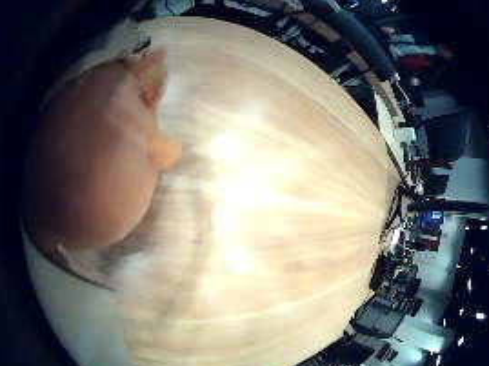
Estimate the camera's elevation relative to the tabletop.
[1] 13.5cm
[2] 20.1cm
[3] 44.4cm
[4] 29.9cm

1

